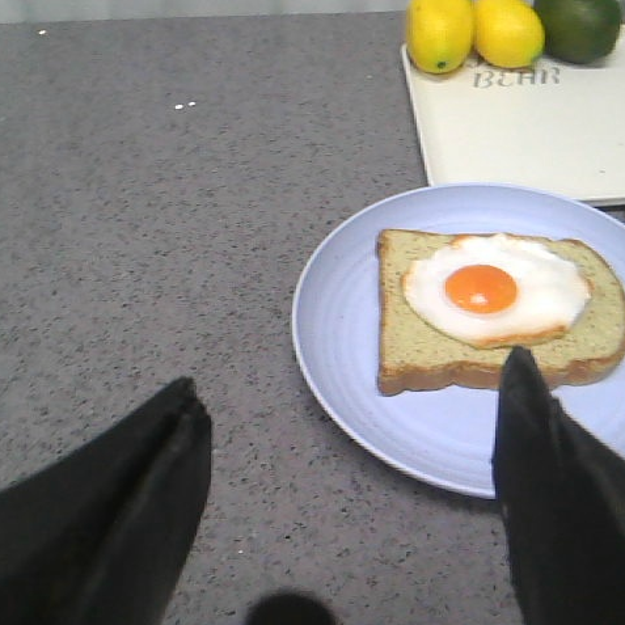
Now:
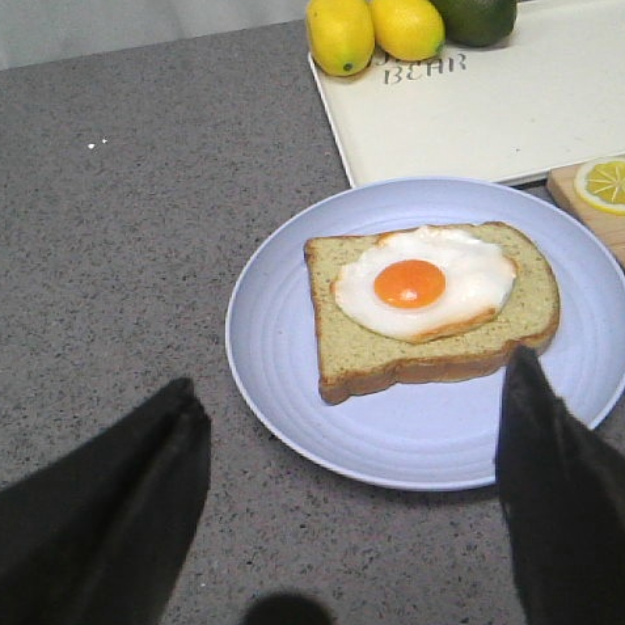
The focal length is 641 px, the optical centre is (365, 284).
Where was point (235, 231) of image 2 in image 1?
[308, 210]
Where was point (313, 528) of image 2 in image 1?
[354, 514]
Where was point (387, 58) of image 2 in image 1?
[480, 61]
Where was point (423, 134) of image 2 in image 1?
[507, 142]
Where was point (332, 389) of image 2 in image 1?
[389, 380]
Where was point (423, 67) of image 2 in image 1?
[515, 75]
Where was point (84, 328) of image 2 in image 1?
[152, 283]
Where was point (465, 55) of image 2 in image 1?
[560, 70]
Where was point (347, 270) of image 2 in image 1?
[419, 266]
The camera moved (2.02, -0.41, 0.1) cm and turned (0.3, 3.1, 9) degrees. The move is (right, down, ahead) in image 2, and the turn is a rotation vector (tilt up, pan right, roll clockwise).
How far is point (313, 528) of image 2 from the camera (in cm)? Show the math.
Match in image 1: (354, 514)
Lens distortion: small
Corrected for the turn = (354, 514) rotated by (-0.3, -3.1, -9) degrees = (356, 520)
Parallax in x = 356 − 313 = 43 px
Pixels from centre = 356 − 365 = -9 px
Depth = (focal length × move right − pixels from centre × move ahead) ÷ parallax = (641 × 2.02 − (-9) × 0.1) ÷ 43 = (1294.82 − (-0.9)) ÷ 43 = 1295.72 ÷ 43 = 30.1 cm
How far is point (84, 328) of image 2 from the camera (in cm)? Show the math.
Match in image 1: (152, 283)
Lens distortion: small
Corrected for the turn = (152, 283) rotated by (-0.3, -3.1, -9) degrees = (116, 323)
Parallax in x = 116 − 84 = 32 px
Pixels from centre = 116 − 365 = -249 px
Depth = (focal length × move right − pixels from centre × move ahead) ÷ parallax = (641 × 2.02 − (-249) × 0.1) ÷ 32 = (1294.82 − (-24.9)) ÷ 32 = 1319.72 ÷ 32 = 41.2 cm
